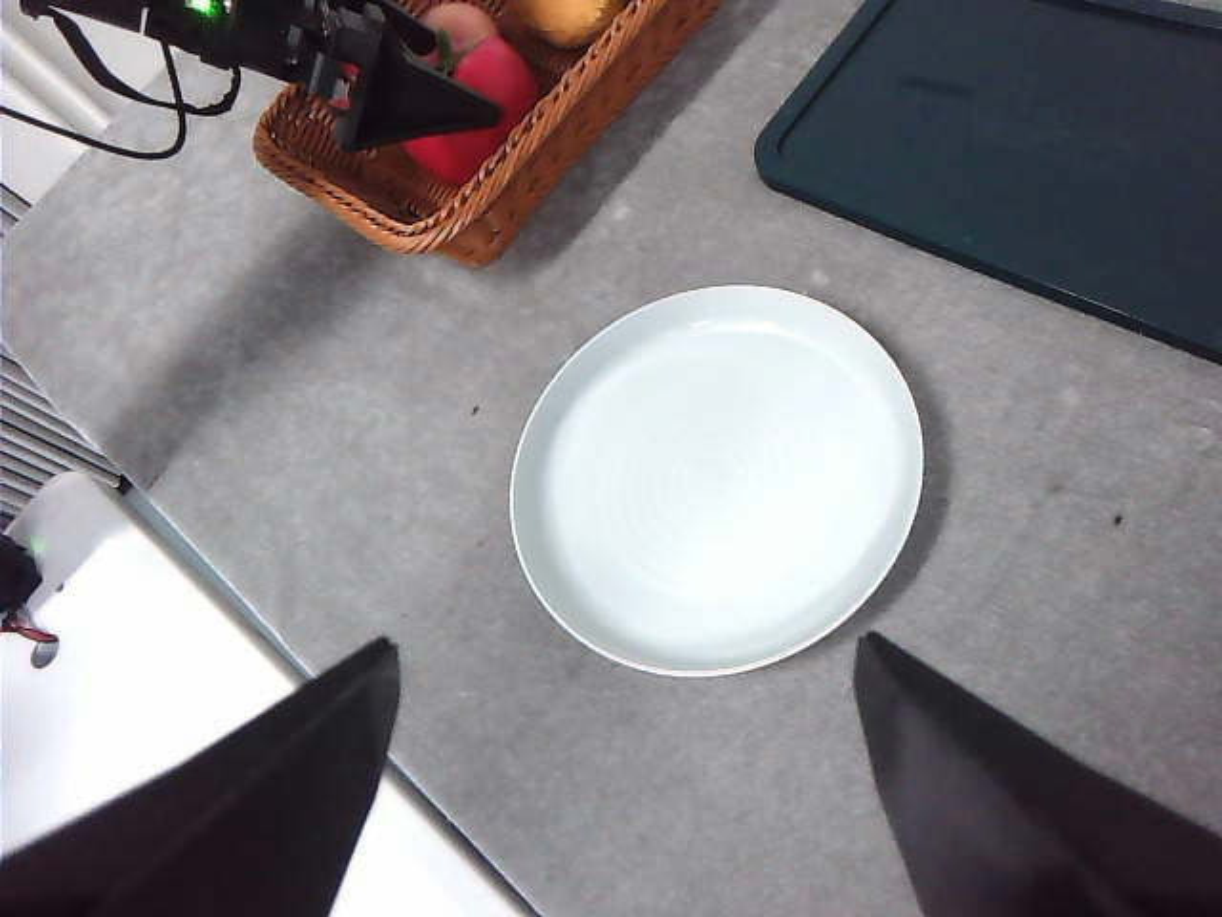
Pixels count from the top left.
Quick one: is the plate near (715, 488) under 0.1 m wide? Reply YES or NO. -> NO
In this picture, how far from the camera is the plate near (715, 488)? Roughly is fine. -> around 39 cm
